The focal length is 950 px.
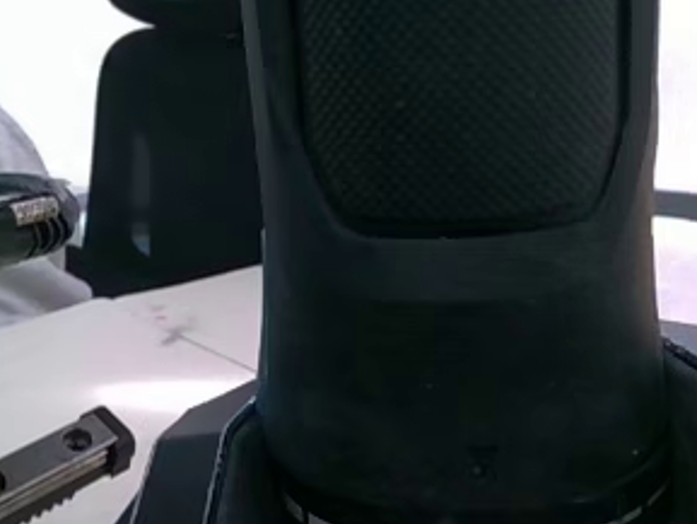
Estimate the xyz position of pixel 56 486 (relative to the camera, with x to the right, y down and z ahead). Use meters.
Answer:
(-0.055, 0.043, 0.178)

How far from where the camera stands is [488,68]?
2.63 inches

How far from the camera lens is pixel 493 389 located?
73 mm

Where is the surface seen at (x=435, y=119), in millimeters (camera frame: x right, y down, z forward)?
(6, -10, 67)

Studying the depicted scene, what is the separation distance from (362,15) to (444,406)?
0.030 meters

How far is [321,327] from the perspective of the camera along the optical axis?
0.075m

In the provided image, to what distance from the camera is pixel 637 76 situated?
7.1 centimetres

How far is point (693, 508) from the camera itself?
78 mm

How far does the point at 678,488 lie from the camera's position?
0.083m

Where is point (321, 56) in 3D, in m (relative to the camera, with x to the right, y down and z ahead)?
(-0.002, -0.014, 0.068)

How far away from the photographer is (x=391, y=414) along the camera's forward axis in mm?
74

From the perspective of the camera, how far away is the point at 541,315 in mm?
71

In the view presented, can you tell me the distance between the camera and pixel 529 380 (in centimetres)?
7.3

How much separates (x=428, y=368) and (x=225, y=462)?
0.019 meters

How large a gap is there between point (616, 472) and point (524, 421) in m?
0.010
